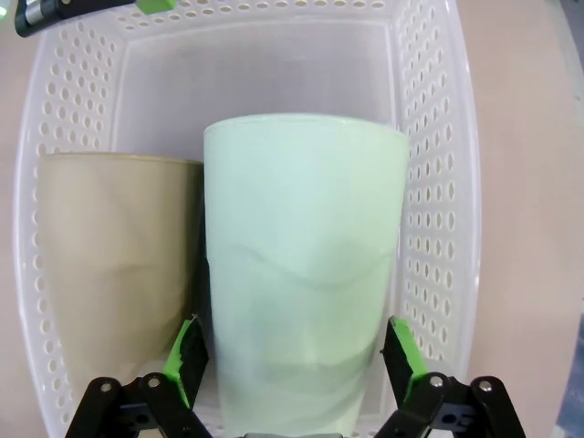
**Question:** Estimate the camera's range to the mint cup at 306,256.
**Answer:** 102 millimeters.

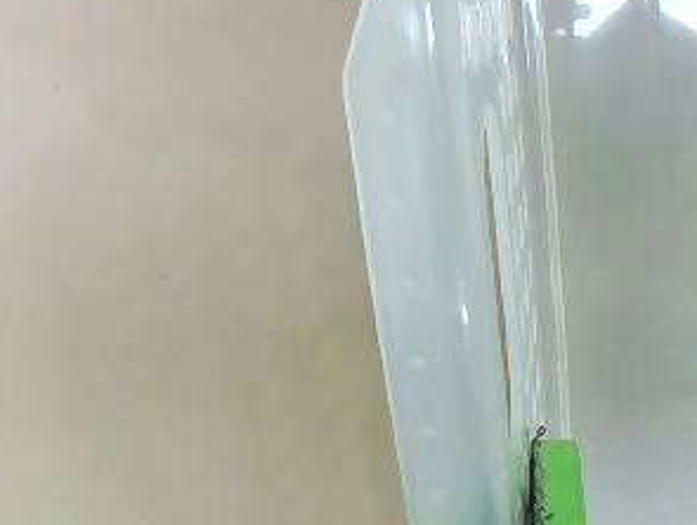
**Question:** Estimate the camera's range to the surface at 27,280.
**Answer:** 221 millimeters.

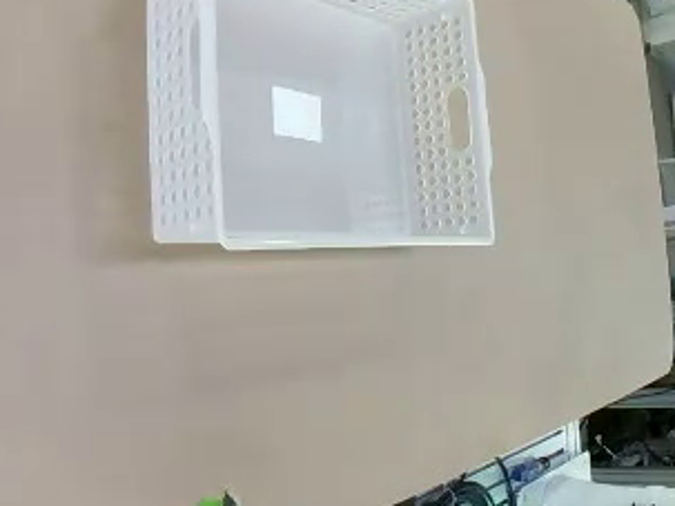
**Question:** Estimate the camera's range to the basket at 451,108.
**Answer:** 656 millimeters.

